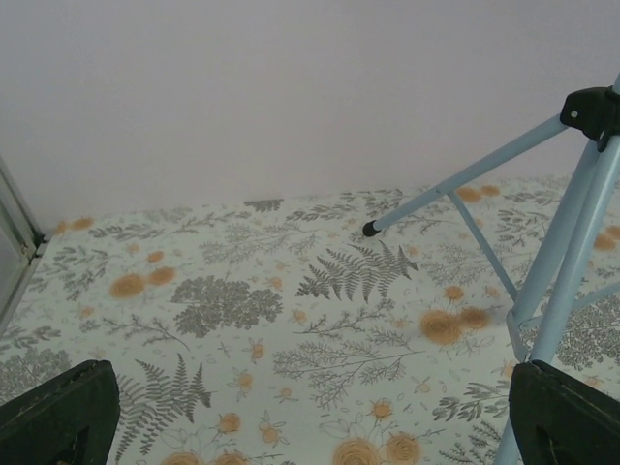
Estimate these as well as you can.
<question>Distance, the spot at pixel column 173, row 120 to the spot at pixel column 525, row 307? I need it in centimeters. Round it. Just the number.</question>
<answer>45</answer>
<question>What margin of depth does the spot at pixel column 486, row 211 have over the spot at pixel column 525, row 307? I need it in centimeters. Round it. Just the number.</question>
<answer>22</answer>
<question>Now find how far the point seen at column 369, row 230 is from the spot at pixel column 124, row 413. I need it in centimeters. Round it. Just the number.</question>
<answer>35</answer>
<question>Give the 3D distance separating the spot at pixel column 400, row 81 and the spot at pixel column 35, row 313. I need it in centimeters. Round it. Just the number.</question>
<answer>52</answer>
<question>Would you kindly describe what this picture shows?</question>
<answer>A light blue metal stand with black fittings rests on a surface printed with ferns and flowers, in front of a plain pale wall, with two dark gripper tips at the lower edges.</answer>
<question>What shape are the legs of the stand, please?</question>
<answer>Long, thin, straight tubes</answer>
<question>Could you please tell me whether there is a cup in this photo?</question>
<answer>No, there isn't.</answer>
